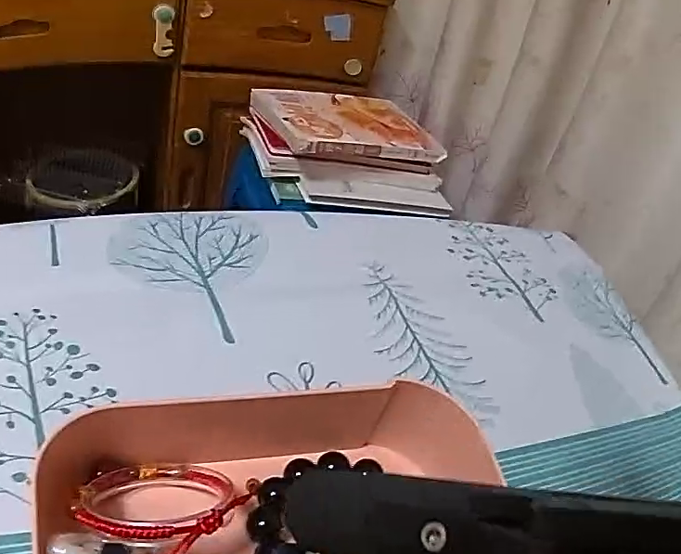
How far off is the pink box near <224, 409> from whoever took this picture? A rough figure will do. Approx. 8 in.
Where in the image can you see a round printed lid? Not in this picture.
